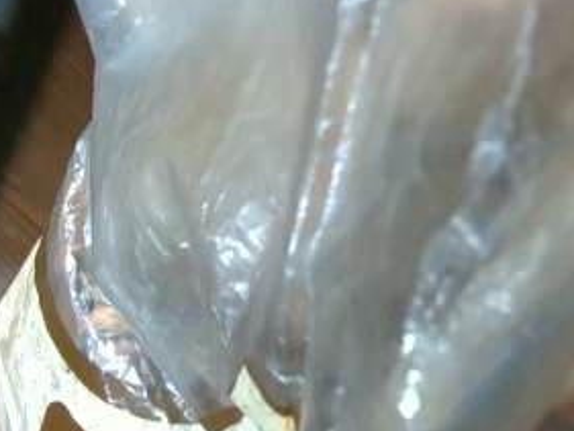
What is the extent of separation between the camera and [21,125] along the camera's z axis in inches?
19.06

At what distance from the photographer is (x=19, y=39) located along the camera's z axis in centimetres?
45.2

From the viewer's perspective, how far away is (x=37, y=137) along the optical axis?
18.70 inches

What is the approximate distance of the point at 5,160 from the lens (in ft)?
1.60

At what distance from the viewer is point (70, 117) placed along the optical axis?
17.81 inches

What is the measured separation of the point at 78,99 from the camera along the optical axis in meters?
0.45
